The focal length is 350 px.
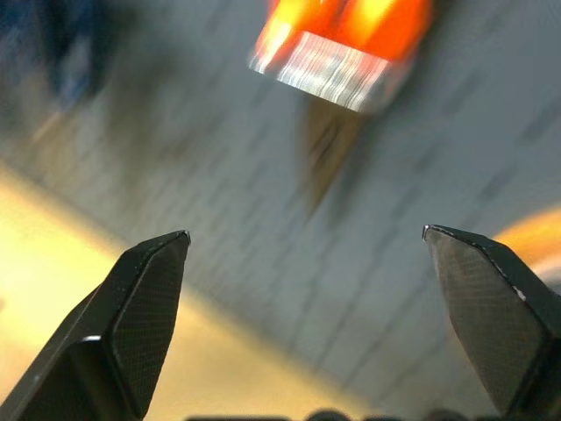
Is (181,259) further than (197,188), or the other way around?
(197,188)

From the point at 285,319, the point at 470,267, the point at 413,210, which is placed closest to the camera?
the point at 470,267

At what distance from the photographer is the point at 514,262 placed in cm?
7.5

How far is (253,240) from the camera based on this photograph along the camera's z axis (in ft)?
0.785

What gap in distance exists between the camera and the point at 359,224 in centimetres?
18.4

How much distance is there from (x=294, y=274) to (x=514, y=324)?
173 mm

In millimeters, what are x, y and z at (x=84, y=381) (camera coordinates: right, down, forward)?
(-34, 30, 60)

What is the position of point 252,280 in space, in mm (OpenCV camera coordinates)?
(-19, 53, 261)

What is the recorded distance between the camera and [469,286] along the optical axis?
0.277 ft

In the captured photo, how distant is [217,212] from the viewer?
0.243m

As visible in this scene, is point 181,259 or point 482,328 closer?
point 482,328

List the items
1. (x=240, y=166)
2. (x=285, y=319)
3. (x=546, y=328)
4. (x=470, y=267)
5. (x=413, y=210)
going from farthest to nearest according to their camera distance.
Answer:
(x=285, y=319), (x=240, y=166), (x=413, y=210), (x=470, y=267), (x=546, y=328)

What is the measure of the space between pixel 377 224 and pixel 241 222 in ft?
0.313

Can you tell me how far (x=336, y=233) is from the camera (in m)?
0.197

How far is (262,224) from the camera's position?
0.227 metres

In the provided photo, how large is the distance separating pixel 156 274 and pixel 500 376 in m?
0.079

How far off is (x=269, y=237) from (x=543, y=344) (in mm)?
177

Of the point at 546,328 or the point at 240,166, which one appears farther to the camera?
the point at 240,166

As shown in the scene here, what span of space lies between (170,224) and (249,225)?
0.080 metres

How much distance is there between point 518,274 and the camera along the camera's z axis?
0.071m

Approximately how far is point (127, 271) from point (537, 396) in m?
0.085

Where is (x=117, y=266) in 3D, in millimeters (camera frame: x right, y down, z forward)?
(-36, 13, 78)

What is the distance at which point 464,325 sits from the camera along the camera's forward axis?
8.8 centimetres
